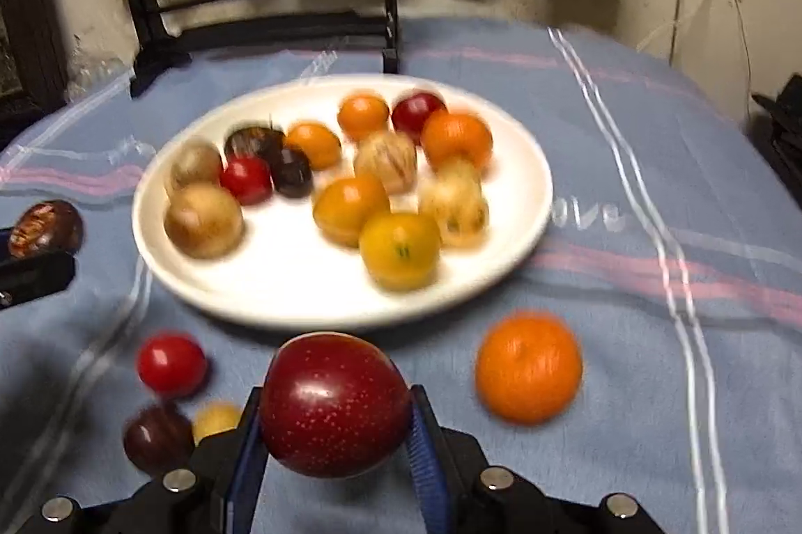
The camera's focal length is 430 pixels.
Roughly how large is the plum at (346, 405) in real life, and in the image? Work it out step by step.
Actual size ≈ 3.8 cm
Endpoints: (260, 405), (410, 405)
Apparent size = 410 - 260 = 150 px
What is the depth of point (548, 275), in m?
0.208
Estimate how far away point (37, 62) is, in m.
1.105
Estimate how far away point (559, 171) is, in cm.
26.7
